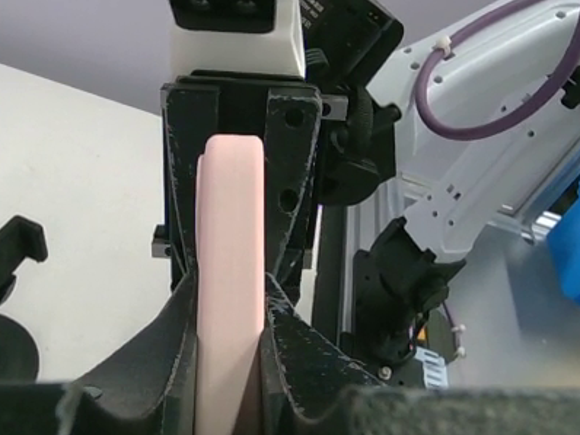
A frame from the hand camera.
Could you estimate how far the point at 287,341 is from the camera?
Around 9.6 cm.
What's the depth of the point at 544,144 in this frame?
Around 49.8 cm.
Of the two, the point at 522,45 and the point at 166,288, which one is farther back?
The point at 166,288.
